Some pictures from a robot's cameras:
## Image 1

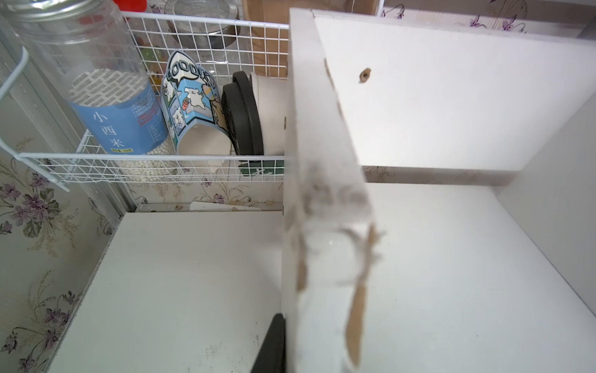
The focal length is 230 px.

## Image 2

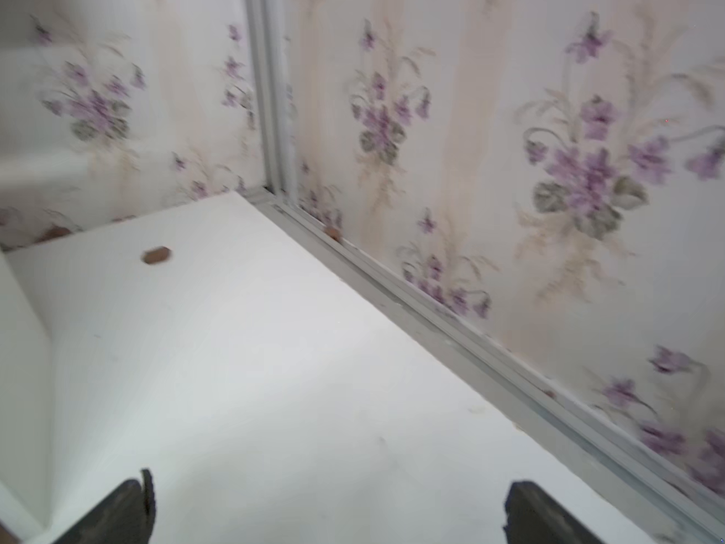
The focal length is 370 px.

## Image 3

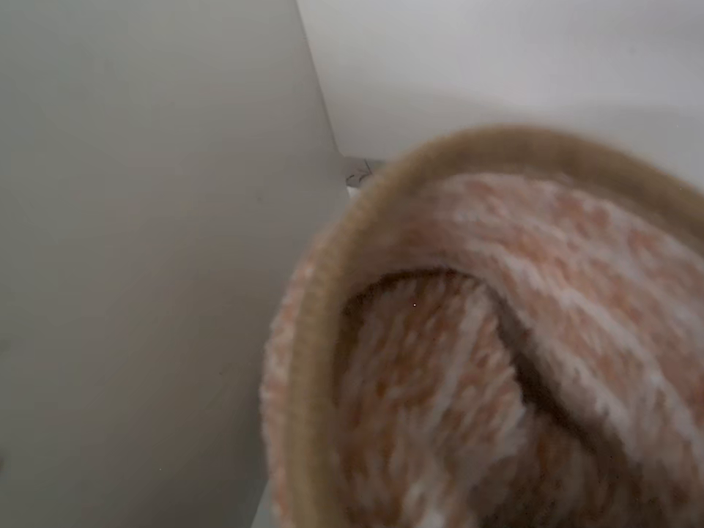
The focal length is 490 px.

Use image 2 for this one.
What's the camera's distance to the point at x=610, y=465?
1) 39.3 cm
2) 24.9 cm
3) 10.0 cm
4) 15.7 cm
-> 2
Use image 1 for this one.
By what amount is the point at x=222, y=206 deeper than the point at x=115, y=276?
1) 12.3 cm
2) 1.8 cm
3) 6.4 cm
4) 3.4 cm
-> 1
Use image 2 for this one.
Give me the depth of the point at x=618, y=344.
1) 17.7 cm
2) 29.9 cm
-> 2
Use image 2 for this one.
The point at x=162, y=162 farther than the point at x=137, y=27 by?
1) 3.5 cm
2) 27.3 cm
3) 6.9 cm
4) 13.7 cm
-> 3
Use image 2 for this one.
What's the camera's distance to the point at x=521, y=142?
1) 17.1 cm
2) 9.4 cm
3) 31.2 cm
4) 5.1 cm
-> 3
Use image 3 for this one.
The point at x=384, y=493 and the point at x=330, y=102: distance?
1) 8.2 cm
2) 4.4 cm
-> 1
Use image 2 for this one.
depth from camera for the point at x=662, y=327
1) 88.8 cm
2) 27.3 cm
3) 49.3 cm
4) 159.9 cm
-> 2
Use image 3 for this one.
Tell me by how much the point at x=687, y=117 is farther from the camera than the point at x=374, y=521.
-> 2.6 cm.
